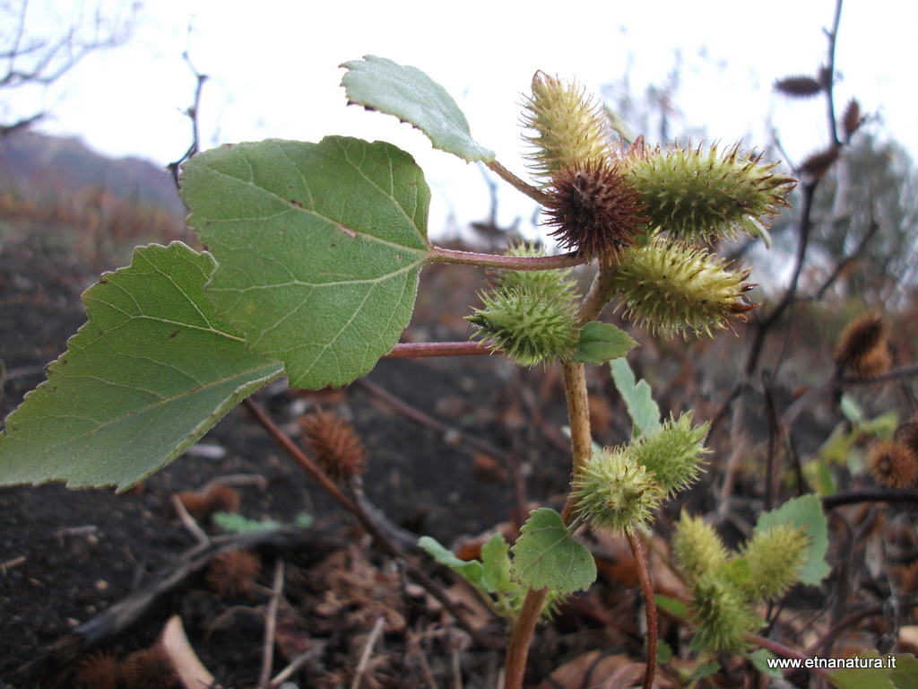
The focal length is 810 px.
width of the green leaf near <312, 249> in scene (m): 0.045
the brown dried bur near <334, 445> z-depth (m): 0.222
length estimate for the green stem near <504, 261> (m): 0.030
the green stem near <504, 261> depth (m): 0.148
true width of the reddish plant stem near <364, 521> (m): 0.003
